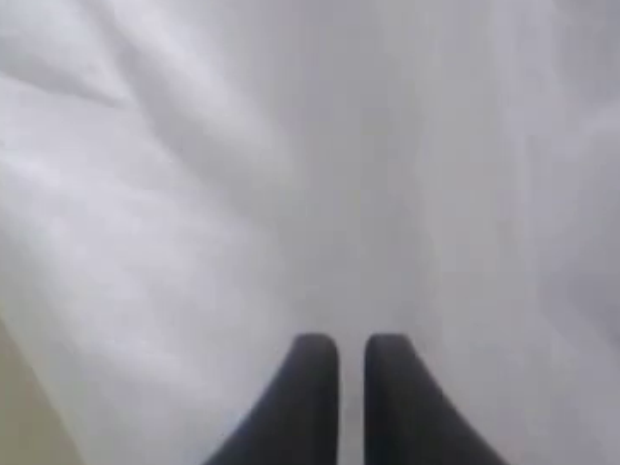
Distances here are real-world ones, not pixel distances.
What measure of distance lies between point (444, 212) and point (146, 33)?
3.56 inches

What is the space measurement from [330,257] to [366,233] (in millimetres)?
11

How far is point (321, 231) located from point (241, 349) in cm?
3.7

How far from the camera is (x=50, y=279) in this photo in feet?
0.701

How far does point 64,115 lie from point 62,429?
78 mm

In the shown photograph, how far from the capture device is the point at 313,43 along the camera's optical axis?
22.2 cm

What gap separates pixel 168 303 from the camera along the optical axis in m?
0.216

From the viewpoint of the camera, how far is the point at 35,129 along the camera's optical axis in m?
0.216

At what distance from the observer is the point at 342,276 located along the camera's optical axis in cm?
21.9

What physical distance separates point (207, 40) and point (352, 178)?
52mm

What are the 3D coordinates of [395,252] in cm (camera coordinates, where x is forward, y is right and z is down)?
(22.0, 2.2, 0.5)

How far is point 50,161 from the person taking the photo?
21.5 centimetres

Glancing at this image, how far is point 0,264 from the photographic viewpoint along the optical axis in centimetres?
21.3

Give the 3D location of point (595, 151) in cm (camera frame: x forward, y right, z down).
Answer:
(22.6, 7.8, -2.2)

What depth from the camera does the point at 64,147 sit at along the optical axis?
216mm

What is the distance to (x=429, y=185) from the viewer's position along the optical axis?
22.1cm

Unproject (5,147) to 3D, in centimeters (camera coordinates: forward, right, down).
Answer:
(21.5, -7.5, -2.1)

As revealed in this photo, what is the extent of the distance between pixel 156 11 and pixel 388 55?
0.201 ft
